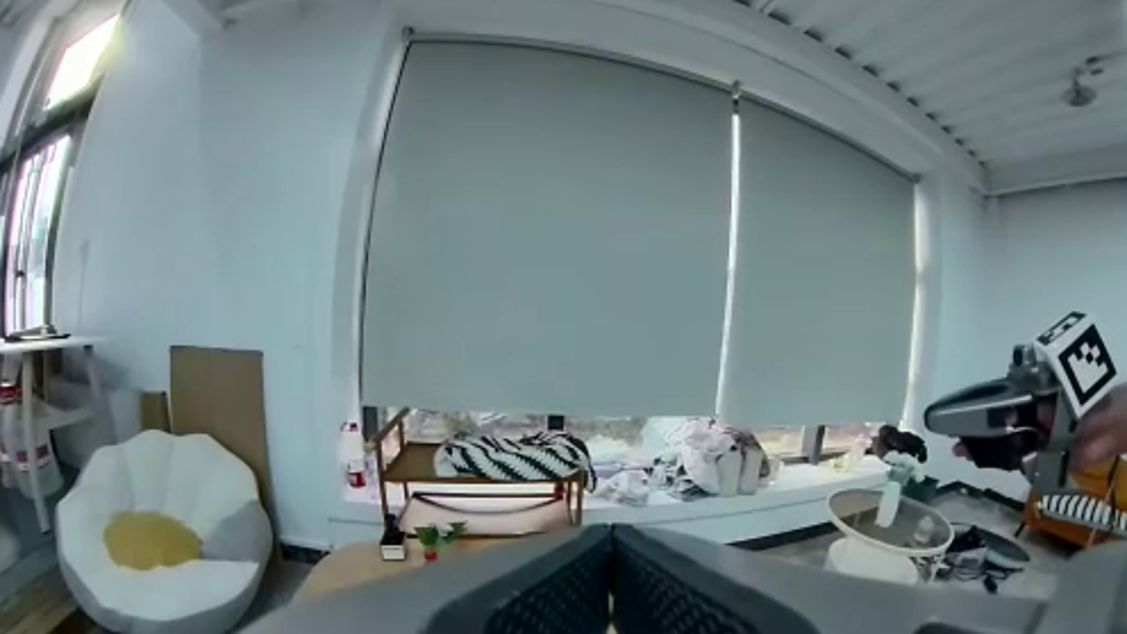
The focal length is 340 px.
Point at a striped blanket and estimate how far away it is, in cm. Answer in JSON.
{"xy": [548, 455], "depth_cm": 108.0}
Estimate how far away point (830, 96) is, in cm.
156.5
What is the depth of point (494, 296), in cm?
144.7
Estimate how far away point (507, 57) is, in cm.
130.9
